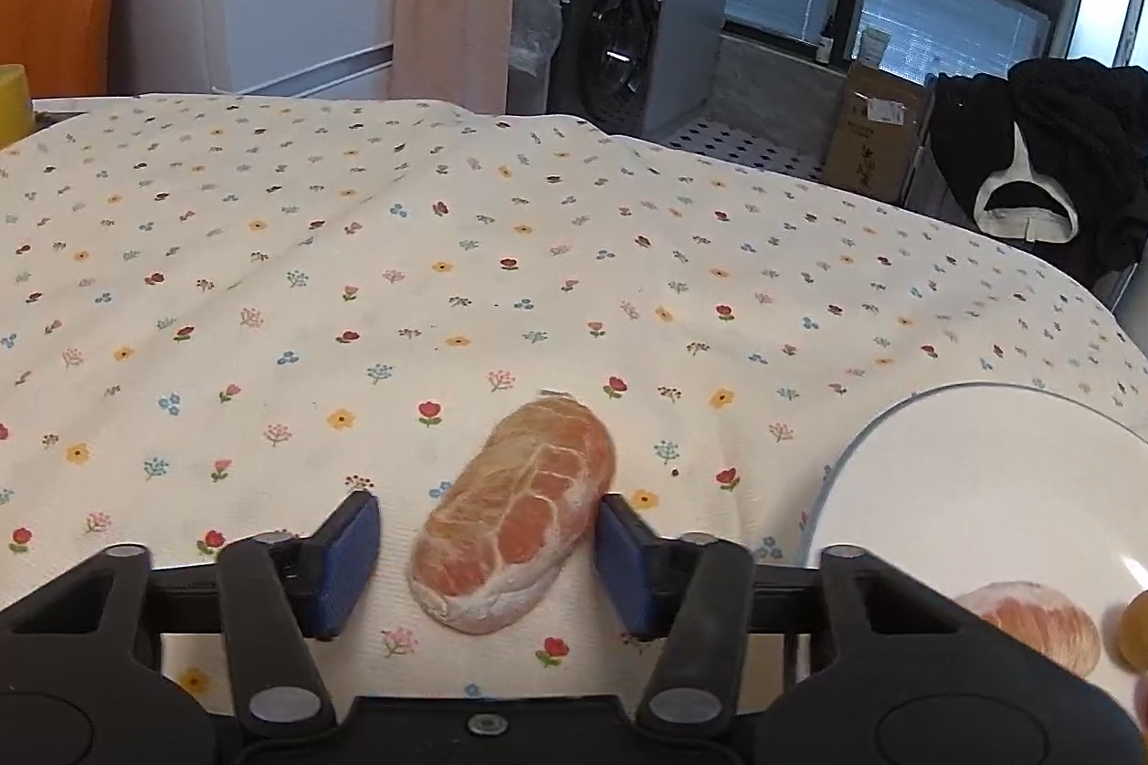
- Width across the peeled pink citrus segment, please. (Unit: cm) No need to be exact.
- 3 centimetres
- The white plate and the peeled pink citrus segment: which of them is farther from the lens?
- The white plate
